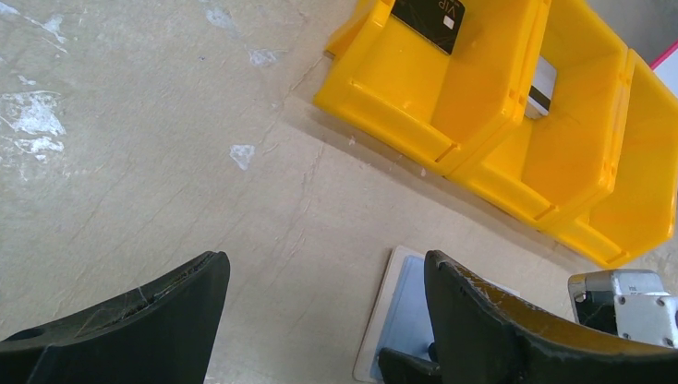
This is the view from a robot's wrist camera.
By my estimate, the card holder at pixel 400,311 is 31 cm from the camera.
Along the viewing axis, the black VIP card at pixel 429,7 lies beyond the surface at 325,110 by 7 cm.
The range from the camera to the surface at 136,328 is 8 cm.
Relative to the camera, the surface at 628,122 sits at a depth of 41 cm.
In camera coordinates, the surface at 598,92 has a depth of 35 cm.
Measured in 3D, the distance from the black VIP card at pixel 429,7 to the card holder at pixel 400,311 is 25 cm.
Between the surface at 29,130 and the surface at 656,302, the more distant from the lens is the surface at 29,130.
